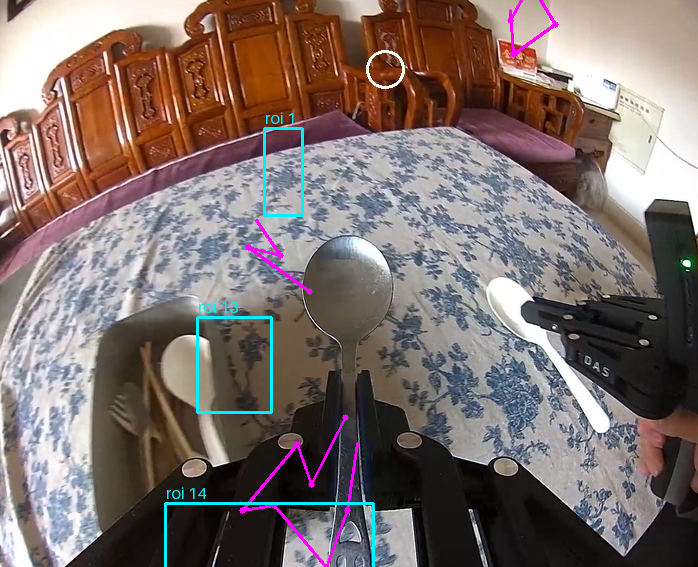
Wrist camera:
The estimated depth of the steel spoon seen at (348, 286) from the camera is 149 millimetres.
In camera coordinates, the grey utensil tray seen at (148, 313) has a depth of 244 millimetres.
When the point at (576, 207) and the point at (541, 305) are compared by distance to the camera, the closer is the point at (541, 305).
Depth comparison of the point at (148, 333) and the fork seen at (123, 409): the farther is the point at (148, 333).
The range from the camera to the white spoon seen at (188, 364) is 232 millimetres.
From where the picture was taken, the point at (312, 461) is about 69 millimetres away.
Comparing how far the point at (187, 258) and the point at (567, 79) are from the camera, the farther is the point at (567, 79).
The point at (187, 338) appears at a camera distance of 243 millimetres.
